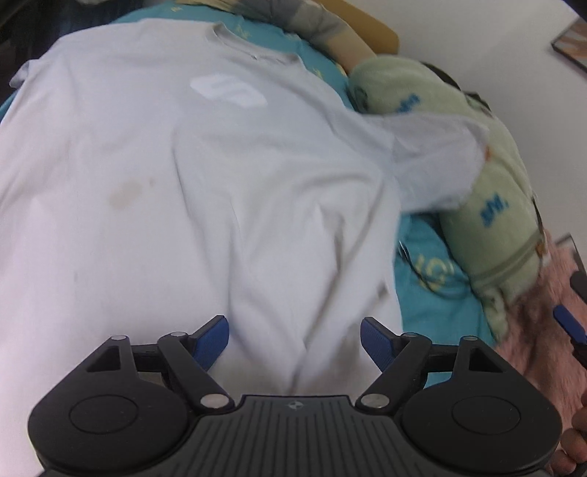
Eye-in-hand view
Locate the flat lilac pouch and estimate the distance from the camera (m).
Not in the image.
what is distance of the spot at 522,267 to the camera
Roughly 0.345 metres.
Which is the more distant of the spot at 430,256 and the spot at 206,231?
The spot at 430,256.
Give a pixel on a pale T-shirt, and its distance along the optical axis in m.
191,183, 0.198 metres
